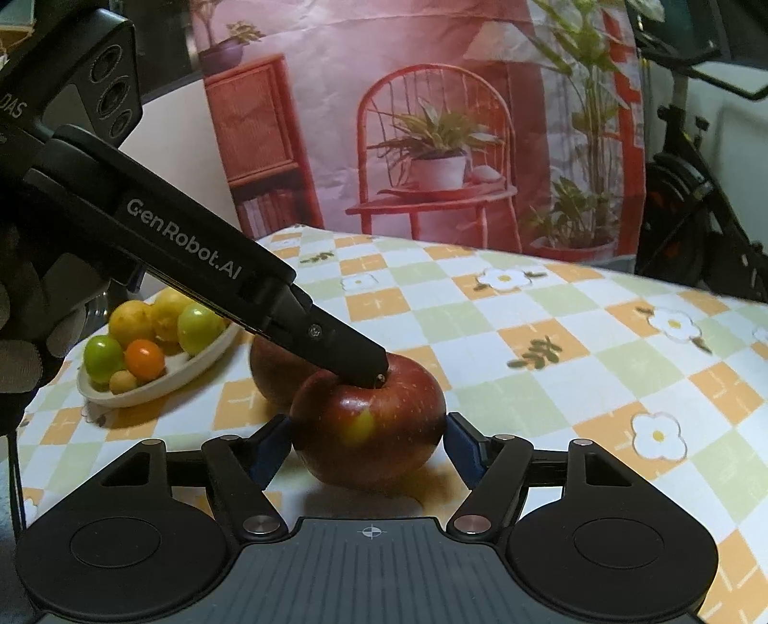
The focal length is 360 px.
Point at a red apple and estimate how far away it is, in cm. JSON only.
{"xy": [358, 438], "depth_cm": 11.6}
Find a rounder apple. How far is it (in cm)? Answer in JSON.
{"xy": [278, 373], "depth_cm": 20.1}
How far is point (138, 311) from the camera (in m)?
0.310
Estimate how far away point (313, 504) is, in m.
0.169
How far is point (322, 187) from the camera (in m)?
0.825
